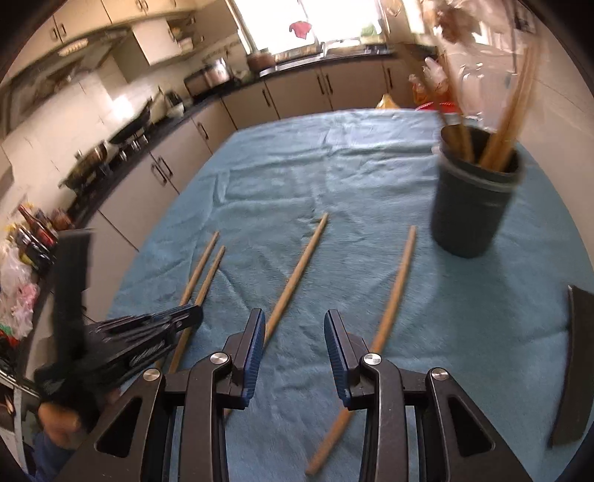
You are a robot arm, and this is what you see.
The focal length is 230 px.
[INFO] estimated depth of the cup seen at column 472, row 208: 13.2 cm
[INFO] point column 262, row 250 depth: 25.4 cm
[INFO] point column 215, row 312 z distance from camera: 22.2 cm
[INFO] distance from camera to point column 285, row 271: 22.7 cm
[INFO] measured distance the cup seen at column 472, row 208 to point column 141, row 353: 25.6 cm
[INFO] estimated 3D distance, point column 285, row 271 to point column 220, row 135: 149.2 cm
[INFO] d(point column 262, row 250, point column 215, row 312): 8.6 cm
